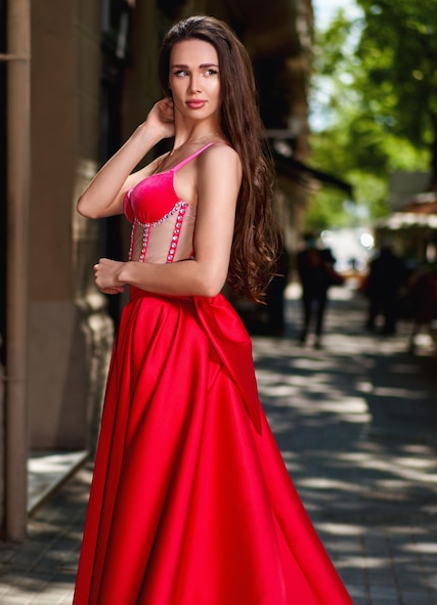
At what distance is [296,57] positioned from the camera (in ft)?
93.4

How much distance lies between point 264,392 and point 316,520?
5.48m

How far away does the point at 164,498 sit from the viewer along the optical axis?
10.4ft

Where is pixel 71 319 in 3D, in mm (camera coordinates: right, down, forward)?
(-1038, 123, 7750)

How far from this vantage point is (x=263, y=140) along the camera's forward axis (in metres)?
3.37

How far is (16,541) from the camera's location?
5.56 meters

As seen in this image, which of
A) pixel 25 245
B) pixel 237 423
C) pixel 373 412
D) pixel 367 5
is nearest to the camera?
pixel 237 423

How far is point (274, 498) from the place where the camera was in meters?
3.32

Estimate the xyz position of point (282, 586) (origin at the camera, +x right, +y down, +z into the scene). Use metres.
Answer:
(0.19, 0.82, 3.17)

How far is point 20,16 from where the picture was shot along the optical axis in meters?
5.28

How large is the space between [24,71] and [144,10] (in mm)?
5097

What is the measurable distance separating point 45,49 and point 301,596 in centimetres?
530

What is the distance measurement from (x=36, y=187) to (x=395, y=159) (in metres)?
40.8

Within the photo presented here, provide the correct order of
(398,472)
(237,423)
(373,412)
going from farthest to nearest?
(373,412), (398,472), (237,423)

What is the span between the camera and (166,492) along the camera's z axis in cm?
317

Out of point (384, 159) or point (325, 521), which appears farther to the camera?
point (384, 159)

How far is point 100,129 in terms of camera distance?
871cm

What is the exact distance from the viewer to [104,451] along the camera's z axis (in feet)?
10.9

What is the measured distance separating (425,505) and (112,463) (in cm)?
385

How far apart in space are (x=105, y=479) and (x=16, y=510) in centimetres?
235

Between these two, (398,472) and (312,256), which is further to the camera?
(312,256)

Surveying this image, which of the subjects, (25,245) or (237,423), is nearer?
(237,423)

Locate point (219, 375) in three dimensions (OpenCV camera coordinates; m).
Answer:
(0.00, 0.21, 3.22)
